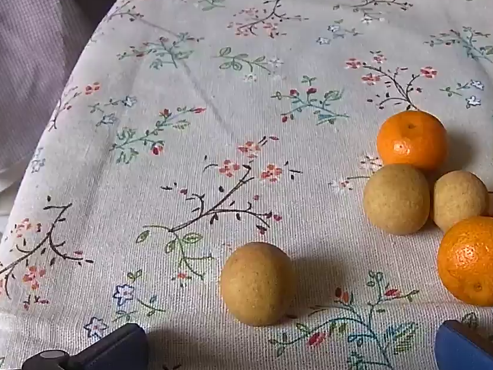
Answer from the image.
Query: If the robot grabbed the large orange at (483, 260) when it meant to grab the lone tan round fruit at (258, 284), did it err to the right or left?
Result: right
Query: In a mirrored, selfie-style preview of this shot, which way from the lone tan round fruit at (258, 284) is the large orange at (483, 260): left or right?
Result: left
